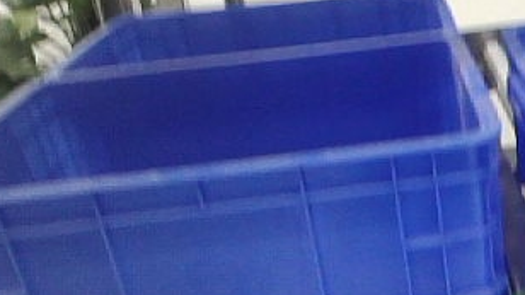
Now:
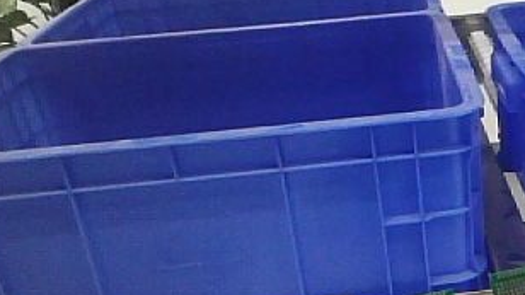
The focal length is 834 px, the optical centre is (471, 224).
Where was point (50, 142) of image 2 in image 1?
[78, 170]
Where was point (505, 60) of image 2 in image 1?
[520, 82]
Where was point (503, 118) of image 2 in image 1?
[520, 134]
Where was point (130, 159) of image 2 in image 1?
[159, 188]
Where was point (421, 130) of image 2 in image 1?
[440, 157]
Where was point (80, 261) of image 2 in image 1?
[112, 287]
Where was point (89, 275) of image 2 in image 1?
out of view
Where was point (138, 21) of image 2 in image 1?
[160, 45]
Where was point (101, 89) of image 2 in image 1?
[126, 115]
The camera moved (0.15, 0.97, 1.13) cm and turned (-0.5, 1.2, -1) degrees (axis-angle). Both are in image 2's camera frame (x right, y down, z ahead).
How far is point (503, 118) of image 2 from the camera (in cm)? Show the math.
In image 1: (520, 134)
Lens distortion: small
With the camera's turn undone = (520, 134) rotated by (0.5, -1.2, 1) degrees = (504, 127)
Shift in y = 127 − 118 = 9 px, too small to triangulate
Depth ≈ 81.2 cm
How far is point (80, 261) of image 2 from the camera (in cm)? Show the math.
In image 1: (112, 287)
Lens distortion: small
With the camera's turn undone = (112, 287) rotated by (0.5, -1.2, 1) degrees = (90, 274)
Shift in y = 274 − 261 = 13 px
Pixels from centre = 274 − 224 = 50 px
Depth = (focal length × move down − pixels from centre × move ahead) / shift = (834 × 0.97 − 50 × 1.13) / 13 = (808.98 − 56.5) / 13 = 752.48 / 13 = 57.9 cm
